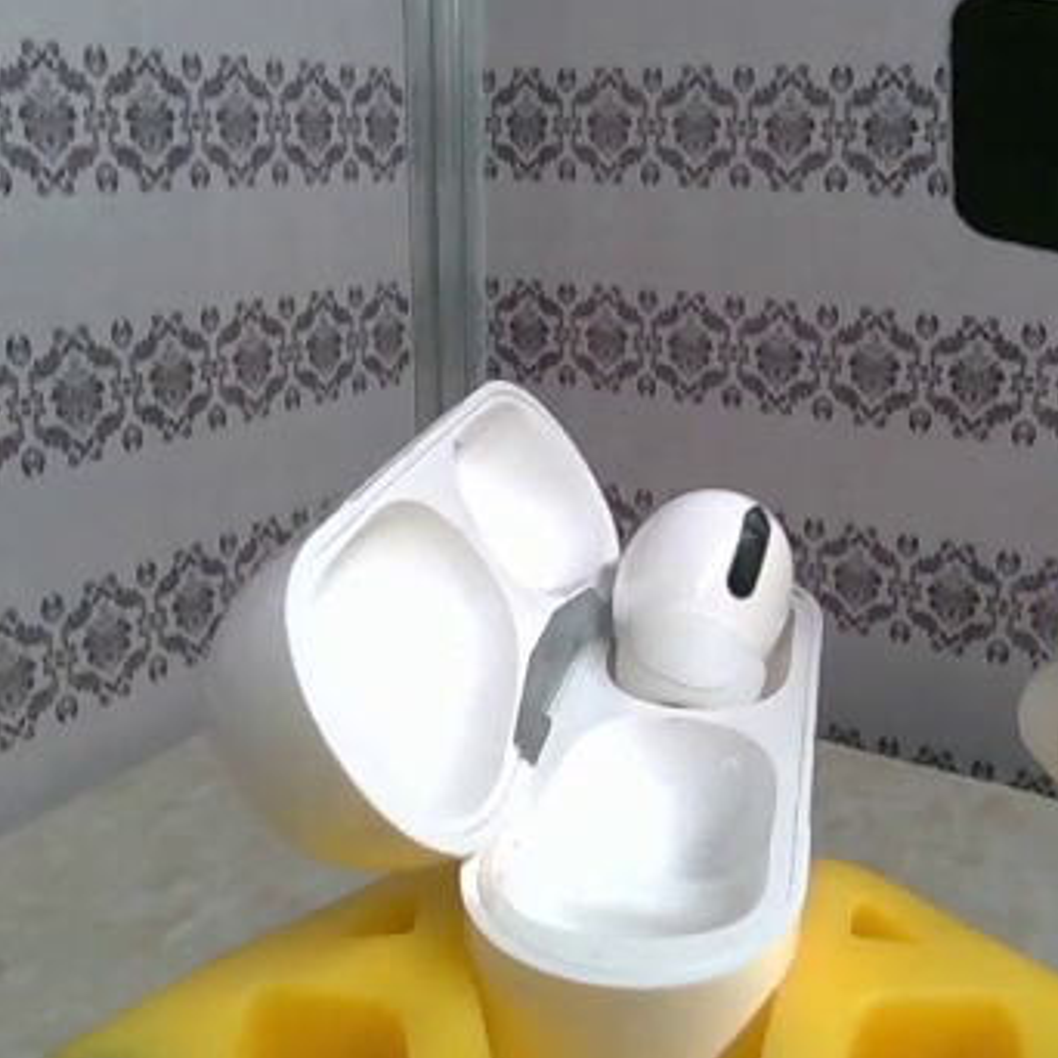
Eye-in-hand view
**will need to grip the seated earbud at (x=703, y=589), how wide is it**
I'd estimate 15 mm.

